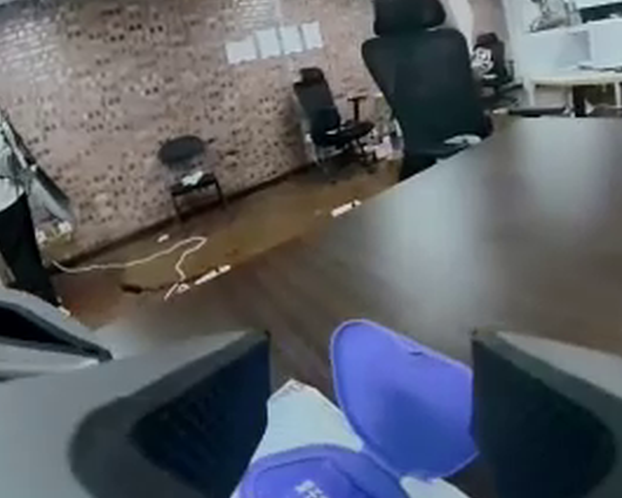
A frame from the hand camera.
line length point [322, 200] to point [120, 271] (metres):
1.8
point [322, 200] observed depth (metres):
3.1
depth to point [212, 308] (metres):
0.4
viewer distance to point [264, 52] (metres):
3.4
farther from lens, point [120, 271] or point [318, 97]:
point [318, 97]
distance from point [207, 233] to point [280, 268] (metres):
2.7
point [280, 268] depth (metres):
0.5
